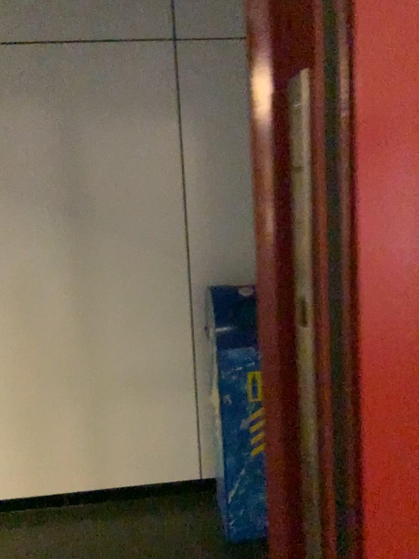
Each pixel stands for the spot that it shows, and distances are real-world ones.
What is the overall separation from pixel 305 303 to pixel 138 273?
2695 millimetres

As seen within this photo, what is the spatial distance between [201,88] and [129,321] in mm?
1123

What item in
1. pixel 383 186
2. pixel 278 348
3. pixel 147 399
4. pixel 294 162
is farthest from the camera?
pixel 147 399

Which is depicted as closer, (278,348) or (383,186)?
(383,186)

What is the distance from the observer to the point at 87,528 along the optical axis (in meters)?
2.89

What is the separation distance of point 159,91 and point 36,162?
2.08 feet

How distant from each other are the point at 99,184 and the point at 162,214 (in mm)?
312

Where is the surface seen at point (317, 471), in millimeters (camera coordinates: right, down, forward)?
(55, 98, 324)

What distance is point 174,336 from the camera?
3.04 meters

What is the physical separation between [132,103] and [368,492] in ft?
9.01

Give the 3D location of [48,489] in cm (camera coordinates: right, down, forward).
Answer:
(-77, 101, 311)

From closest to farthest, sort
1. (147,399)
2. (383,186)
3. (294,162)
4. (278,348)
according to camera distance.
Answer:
(383,186) < (294,162) < (278,348) < (147,399)

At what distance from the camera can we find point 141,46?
9.29ft

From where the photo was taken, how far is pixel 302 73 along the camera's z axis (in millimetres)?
286

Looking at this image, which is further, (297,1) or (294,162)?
(294,162)

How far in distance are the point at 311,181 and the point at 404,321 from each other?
8 centimetres

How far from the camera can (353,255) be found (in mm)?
285

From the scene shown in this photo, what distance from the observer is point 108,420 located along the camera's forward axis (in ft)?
10.1

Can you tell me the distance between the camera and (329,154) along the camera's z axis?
0.96ft

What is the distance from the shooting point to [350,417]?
0.29m

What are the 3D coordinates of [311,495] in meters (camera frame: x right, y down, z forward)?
(0.05, 0.11, 0.33)

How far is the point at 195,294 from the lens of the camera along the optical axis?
303cm
